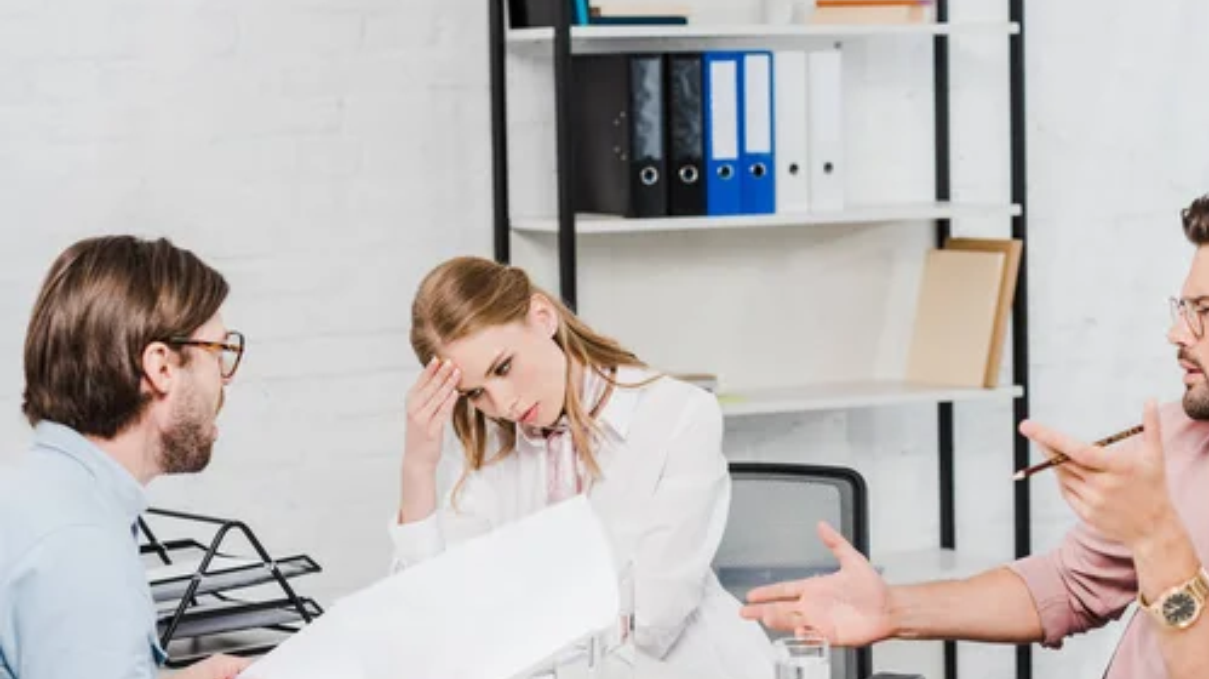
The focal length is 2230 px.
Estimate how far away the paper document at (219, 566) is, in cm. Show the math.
Endpoints: (144, 571), (265, 567)
Actual size ~ 16.5 cm
Size in pixels = sqrt((265 - 144)**2 + (571 - 567)**2) = 121 px
Depth = focal length * actual size / size in pixels = 2230 * 16.5 / 121 = 304.1 cm
